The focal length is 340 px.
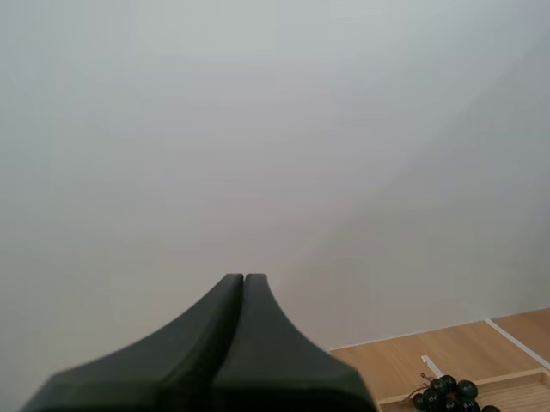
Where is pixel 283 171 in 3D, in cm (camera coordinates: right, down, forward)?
(0.3, -5.0, 51.3)

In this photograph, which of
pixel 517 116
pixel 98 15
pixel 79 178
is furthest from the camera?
pixel 517 116

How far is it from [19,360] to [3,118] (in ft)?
1.23

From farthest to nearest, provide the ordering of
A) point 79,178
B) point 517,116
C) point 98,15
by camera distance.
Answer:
point 517,116 → point 79,178 → point 98,15

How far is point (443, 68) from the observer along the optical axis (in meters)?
0.51

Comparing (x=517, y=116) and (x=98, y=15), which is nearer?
(x=98, y=15)

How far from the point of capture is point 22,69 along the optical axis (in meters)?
0.43

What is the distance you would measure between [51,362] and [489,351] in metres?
0.72

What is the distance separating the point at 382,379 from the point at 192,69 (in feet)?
1.80

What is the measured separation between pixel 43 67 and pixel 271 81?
0.990 ft

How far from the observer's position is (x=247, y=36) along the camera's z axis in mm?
459

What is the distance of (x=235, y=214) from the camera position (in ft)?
1.70

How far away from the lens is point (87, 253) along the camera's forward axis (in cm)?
50.1

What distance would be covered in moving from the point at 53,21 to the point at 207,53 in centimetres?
19.5

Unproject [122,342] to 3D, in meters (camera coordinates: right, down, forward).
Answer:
(-0.261, 0.228, 0.545)

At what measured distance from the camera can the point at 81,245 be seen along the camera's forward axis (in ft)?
1.63

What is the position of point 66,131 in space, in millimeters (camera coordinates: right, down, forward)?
(-295, -99, 455)

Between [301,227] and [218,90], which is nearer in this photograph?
[218,90]

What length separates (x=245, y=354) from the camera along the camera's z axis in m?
0.06

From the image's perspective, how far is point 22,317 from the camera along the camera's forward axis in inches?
20.12

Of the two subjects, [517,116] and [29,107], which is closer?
[29,107]

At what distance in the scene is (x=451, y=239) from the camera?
588 mm

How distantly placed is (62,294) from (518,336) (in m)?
0.77
